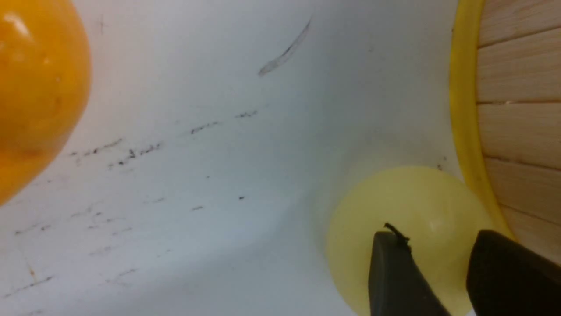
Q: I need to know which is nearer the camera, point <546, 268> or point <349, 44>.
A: Point <546, 268>.
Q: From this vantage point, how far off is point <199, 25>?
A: Roughly 5.2 in.
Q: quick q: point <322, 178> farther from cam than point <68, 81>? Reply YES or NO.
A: YES.
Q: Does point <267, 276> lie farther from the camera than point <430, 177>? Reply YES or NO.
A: YES.
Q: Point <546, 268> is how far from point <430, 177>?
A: Roughly 1.5 in.
